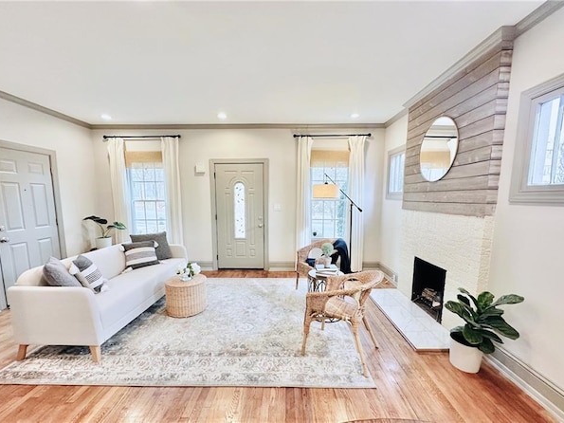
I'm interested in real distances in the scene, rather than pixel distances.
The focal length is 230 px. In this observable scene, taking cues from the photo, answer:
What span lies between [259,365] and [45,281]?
2.13 m

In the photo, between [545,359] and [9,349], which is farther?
[9,349]

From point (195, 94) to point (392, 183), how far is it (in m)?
3.36

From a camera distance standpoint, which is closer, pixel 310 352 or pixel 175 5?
pixel 175 5

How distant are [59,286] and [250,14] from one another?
273cm

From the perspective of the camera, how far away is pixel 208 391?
1.77 meters

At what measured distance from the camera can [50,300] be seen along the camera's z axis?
2014 millimetres

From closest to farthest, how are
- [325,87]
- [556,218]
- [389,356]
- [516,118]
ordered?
1. [556,218]
2. [516,118]
3. [389,356]
4. [325,87]

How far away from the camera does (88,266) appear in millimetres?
2485

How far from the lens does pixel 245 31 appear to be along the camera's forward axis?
1.84 m

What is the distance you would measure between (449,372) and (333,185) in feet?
8.22

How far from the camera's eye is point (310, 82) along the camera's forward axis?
106 inches

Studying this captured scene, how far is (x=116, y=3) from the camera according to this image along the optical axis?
1578 millimetres

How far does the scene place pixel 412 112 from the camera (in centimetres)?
318

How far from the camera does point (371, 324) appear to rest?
2683mm

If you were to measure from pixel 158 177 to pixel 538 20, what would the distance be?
17.0ft

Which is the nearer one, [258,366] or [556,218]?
[556,218]

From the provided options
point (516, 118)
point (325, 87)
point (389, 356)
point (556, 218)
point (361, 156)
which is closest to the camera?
point (556, 218)

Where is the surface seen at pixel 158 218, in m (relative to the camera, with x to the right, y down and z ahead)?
(-2.42, 0.14, 4.64)

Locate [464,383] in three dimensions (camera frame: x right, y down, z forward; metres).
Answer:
(1.44, 1.35, 1.81)

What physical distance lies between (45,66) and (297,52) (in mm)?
2505

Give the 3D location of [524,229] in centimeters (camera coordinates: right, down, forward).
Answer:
(183, 13, 173)

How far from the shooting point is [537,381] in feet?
5.37
